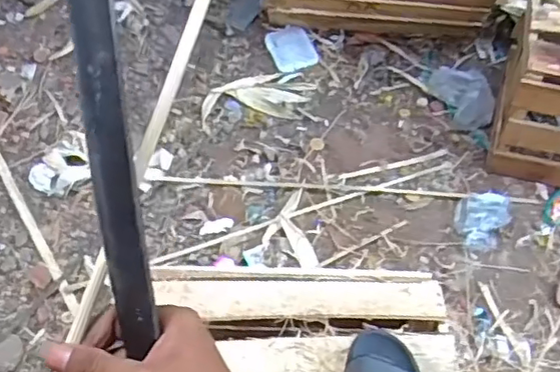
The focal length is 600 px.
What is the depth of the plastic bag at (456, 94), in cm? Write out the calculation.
Edge pixels: (429, 93), (493, 93)
True size: about 17.3 cm
Size in pixels = 493 - 429 = 64 px
Distance from the camera = focal length * true size / size in pixels = 600 * 17.3 / 64 = 162.2 cm
